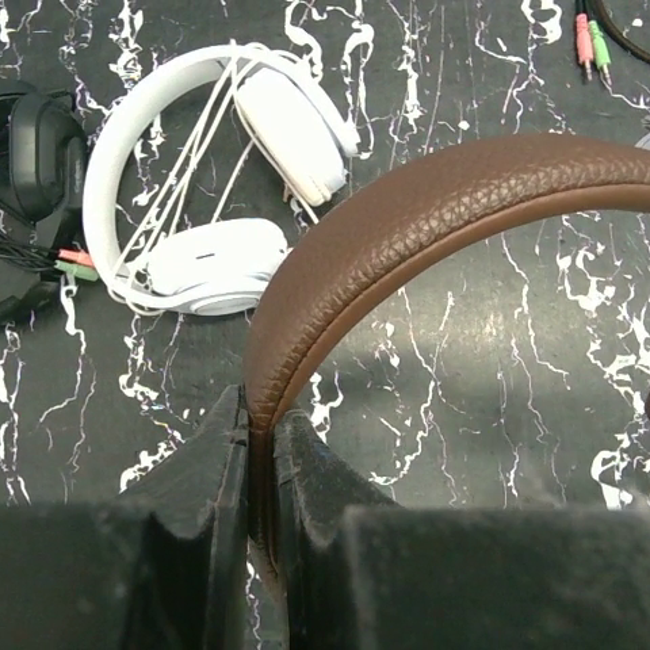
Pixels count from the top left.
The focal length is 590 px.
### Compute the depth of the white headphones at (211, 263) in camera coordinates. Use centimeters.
approximately 34.8 centimeters

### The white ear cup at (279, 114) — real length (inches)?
approximately 3.5 inches

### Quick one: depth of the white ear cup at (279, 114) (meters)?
approximately 0.349 meters

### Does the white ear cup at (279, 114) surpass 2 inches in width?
no

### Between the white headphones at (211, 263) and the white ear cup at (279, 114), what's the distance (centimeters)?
approximately 9.8 centimeters

